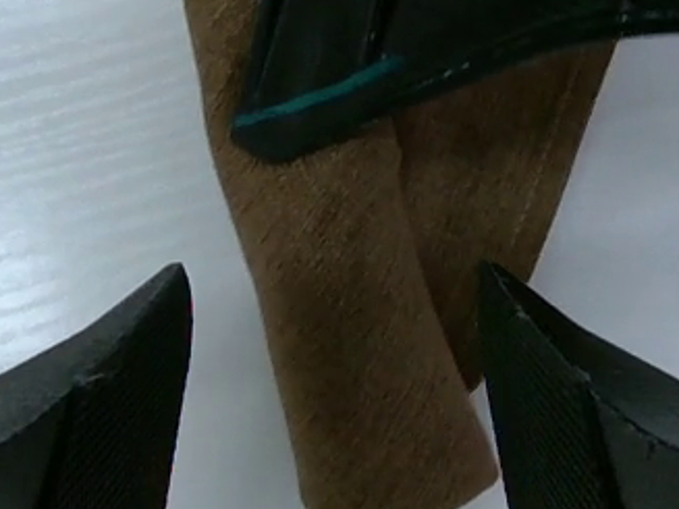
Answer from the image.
Estimate depth: the spot at 513,387. (in cm) A rough figure will do. Tell me briefly.
12 cm, roughly.
From the camera, how far is the spot at 21,379? (in cm) A rough figure will do. Tell me briefly.
About 10 cm.
So how far is the spot at 401,200 from the spot at 513,387? (in cm) A rough figure will do. Tell me briefly.
Roughly 8 cm in a straight line.
Estimate the distance between the camera and the spot at 582,23. (in cm) A rough figure will do. Tell me briefly.
About 12 cm.
Find out if the spot at 401,200 is farther than 40 cm from the camera
Answer yes or no.
no
